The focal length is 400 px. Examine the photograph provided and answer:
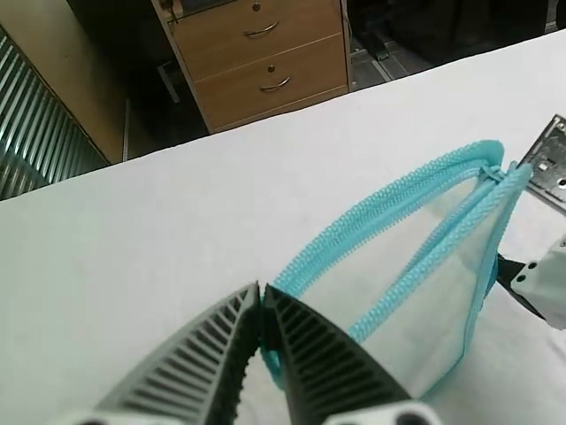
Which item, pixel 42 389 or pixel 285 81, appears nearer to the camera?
pixel 42 389

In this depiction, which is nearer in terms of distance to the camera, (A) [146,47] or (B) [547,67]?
(B) [547,67]

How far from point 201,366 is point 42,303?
20.07 inches

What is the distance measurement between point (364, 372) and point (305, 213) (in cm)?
41.3

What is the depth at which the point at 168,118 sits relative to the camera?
2508 millimetres

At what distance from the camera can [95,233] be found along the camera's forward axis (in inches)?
22.40

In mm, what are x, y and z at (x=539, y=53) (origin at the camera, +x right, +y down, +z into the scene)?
(381, -238, 594)

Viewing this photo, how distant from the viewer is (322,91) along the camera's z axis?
175.2 centimetres

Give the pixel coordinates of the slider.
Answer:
[492,168]

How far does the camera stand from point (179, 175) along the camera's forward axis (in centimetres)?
61.0

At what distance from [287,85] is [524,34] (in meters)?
1.131

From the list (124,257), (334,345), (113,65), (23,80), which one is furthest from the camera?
(113,65)

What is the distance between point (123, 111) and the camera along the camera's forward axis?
2012 mm

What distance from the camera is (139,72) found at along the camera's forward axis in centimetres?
247.8

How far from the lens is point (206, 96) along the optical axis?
1.648 m

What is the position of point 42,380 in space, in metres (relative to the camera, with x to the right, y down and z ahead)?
(-0.264, 0.182, 0.438)

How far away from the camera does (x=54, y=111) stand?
131.4 cm

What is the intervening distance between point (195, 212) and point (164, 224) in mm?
44
